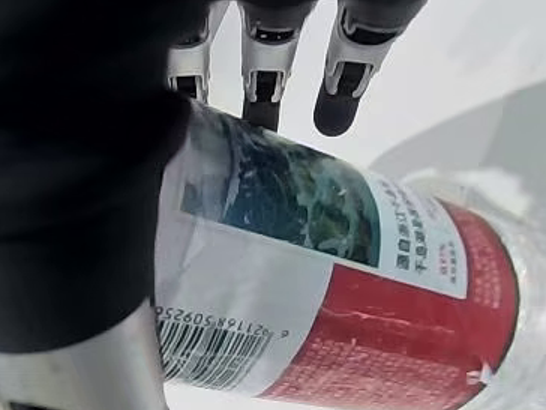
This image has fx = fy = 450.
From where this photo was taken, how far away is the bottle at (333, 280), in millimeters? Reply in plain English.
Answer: The bottle at (333, 280) sits 92 mm from the camera.
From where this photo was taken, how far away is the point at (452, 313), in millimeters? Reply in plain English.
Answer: The point at (452, 313) sits 103 mm from the camera.
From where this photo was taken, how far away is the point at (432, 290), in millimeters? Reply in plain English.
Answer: The point at (432, 290) sits 102 mm from the camera.
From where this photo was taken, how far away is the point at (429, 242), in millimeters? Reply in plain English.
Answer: The point at (429, 242) sits 107 mm from the camera.
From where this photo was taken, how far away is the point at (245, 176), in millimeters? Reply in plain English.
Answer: The point at (245, 176) sits 89 mm from the camera.
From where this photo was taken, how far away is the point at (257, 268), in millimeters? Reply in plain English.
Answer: The point at (257, 268) sits 85 mm from the camera.
